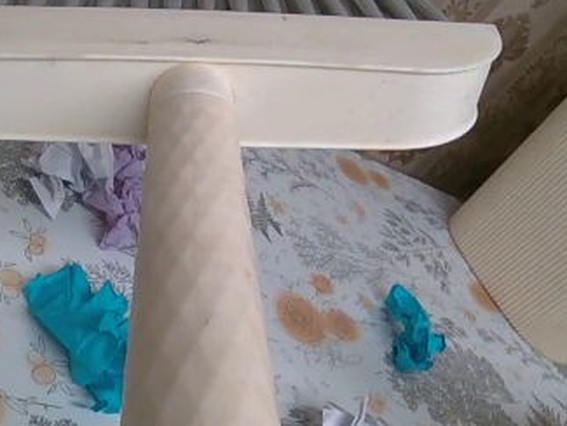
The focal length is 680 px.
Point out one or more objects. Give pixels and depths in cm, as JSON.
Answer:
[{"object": "brush", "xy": [201, 360], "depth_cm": 8.9}, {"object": "teal wad", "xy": [82, 334], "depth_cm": 32.6}, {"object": "purple wad", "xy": [114, 185], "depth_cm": 44.0}]

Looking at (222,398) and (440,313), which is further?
(440,313)

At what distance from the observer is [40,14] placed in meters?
0.162

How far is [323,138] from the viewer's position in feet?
0.572

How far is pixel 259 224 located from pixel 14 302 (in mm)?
239

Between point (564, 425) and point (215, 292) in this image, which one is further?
point (564, 425)

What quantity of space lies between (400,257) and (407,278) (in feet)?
0.085

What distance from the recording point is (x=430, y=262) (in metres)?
0.684

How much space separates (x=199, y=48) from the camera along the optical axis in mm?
159

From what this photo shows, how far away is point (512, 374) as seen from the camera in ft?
2.059

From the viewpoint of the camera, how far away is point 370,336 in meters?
0.530

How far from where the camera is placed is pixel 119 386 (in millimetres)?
324

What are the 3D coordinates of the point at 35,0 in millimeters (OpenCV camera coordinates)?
(-66, -57, 180)

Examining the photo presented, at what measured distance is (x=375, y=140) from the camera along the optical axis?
177 mm

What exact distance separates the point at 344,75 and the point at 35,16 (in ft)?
0.246

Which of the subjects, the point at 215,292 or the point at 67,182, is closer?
the point at 215,292

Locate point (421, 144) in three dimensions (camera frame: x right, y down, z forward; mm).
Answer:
(34, -17, 180)
